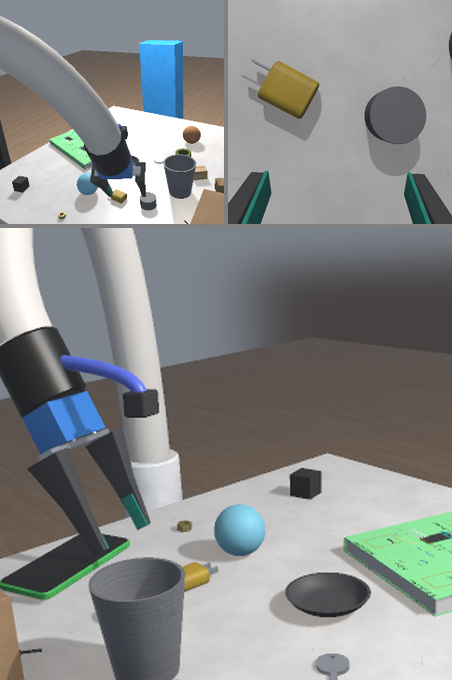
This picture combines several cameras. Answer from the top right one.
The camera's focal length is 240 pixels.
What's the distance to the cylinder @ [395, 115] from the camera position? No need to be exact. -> The camera is 0.16 m from the cylinder @ [395, 115].
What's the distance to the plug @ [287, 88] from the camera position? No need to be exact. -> The camera is 0.16 m from the plug @ [287, 88].
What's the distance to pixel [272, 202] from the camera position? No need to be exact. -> The camera is 0.18 m from pixel [272, 202].
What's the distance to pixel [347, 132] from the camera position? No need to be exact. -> The camera is 0.18 m from pixel [347, 132].
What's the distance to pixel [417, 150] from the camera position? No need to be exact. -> The camera is 0.19 m from pixel [417, 150].
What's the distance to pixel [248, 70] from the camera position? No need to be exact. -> The camera is 0.18 m from pixel [248, 70].
